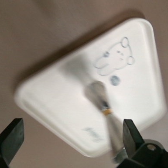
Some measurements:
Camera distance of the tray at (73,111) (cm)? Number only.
30.6

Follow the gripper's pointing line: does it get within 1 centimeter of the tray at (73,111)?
no

